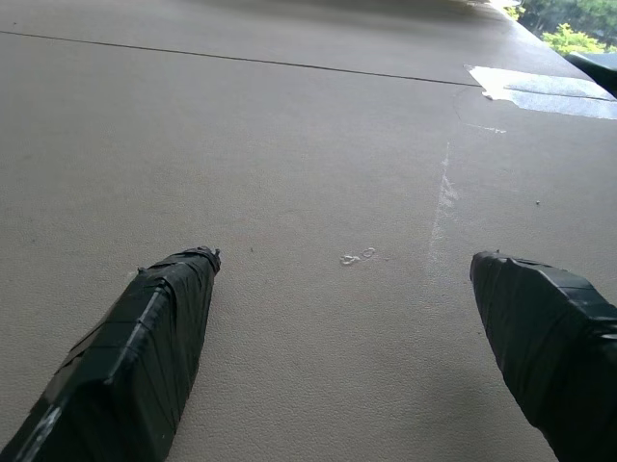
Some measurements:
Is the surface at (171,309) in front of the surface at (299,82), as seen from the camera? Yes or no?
Yes.
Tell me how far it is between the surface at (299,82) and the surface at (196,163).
10.5 cm.
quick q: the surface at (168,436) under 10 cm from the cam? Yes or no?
Yes.
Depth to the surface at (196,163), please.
15.6 cm.
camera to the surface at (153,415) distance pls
6.3 cm.
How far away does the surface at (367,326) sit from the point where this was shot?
10.9 cm.
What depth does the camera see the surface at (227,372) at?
9.4 cm.
